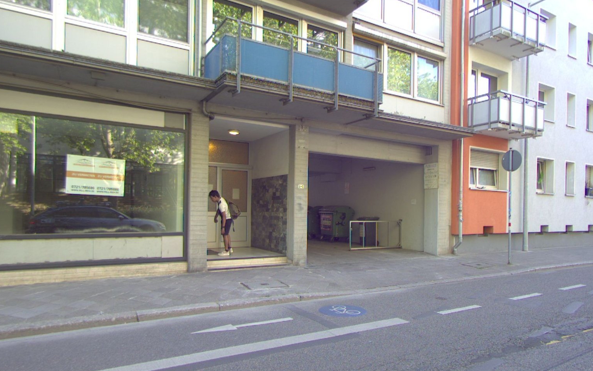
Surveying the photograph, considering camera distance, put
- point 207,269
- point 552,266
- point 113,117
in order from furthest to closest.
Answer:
point 552,266 → point 207,269 → point 113,117

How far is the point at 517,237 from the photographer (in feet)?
47.4

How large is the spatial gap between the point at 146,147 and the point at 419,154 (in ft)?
27.7

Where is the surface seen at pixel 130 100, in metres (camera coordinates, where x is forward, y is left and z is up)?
(7.57, 3.26, 1.59)

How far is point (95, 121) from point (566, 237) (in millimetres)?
18188

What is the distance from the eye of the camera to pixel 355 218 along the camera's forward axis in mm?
15728

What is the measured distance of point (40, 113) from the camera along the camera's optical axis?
6.89 m

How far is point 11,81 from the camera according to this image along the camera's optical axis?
6700 millimetres

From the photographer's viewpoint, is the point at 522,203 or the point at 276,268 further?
the point at 522,203

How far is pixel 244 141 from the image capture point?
11933mm

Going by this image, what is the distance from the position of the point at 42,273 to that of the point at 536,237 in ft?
53.8

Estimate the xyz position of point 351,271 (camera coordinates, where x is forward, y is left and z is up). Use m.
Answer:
(8.75, -1.27, -1.91)

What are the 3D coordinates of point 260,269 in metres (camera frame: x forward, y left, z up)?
(8.39, 0.80, -1.79)

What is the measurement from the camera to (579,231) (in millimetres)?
16911

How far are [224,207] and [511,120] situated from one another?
9274 millimetres

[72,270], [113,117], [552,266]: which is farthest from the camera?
[552,266]

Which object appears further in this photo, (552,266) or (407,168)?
(407,168)

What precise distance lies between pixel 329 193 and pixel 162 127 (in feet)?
33.7

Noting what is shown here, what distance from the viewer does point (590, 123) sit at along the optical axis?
57.6 feet

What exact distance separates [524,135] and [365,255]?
26.5 ft

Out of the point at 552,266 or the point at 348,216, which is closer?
the point at 552,266

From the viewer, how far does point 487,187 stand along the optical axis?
523 inches

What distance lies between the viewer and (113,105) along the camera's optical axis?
24.8 feet
